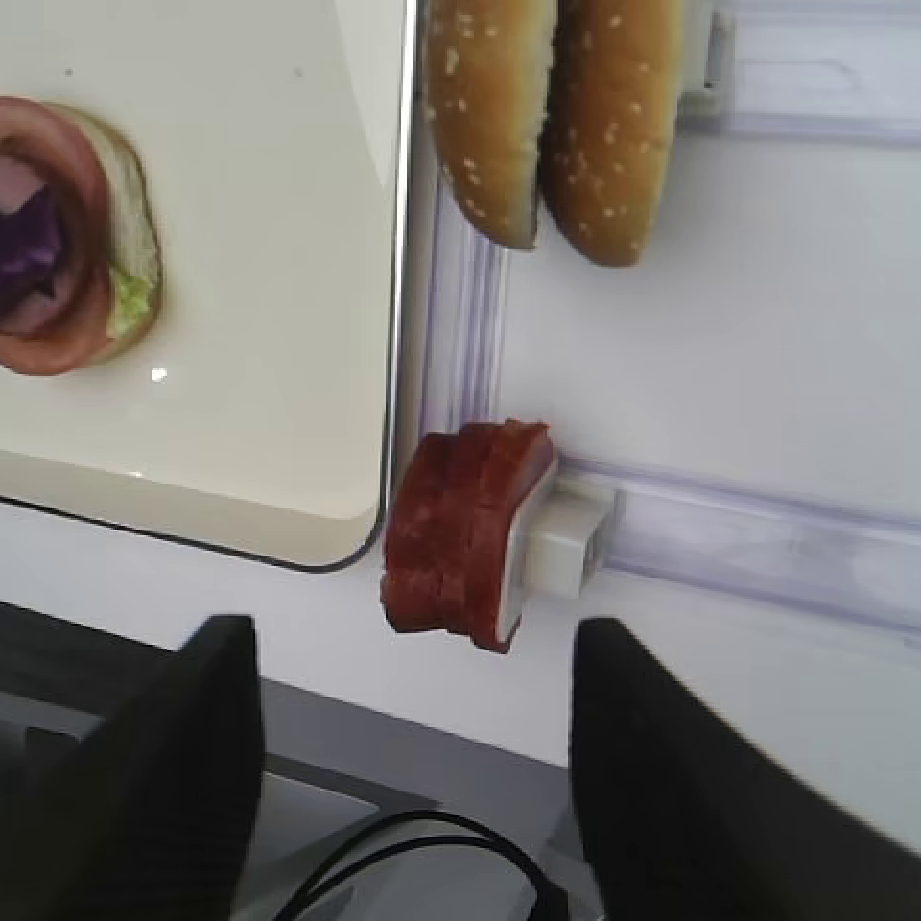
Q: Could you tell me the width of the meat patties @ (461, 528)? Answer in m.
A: 0.037 meters wide.
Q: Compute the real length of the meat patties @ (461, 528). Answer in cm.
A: Somewhere around 6.1 centimeters.
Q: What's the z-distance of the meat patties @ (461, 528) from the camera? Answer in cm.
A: The camera is 24.6 centimeters from the meat patties @ (461, 528).
